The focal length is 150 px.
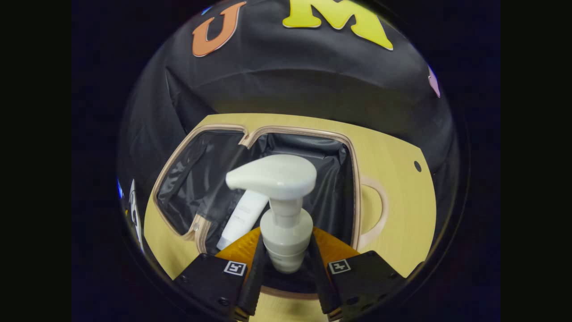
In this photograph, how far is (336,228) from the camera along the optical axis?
229 millimetres

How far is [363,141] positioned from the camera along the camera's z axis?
15.78 inches

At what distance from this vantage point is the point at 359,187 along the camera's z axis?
8.85 inches

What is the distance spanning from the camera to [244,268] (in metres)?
0.067

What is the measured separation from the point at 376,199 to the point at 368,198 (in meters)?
0.023

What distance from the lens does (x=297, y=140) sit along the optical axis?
0.334m

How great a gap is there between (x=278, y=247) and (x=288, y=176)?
6.8cm

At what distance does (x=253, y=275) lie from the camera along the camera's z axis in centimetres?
6.4

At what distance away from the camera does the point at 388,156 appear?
1.184 ft

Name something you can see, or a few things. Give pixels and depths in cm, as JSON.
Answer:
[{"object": "pump bottle", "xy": [283, 232], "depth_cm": 10.1}]

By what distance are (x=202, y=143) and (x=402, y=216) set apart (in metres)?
0.605

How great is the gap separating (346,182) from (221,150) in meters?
0.315

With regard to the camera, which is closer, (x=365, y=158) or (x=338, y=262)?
(x=338, y=262)

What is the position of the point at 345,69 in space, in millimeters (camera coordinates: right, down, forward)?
(217, -416, 355)

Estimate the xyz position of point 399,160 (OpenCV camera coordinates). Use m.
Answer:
(0.358, -0.048, 0.346)

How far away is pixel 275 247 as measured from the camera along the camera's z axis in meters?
0.102

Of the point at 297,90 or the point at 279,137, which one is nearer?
the point at 279,137

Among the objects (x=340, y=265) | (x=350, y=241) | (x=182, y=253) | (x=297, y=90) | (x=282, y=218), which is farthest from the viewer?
(x=297, y=90)
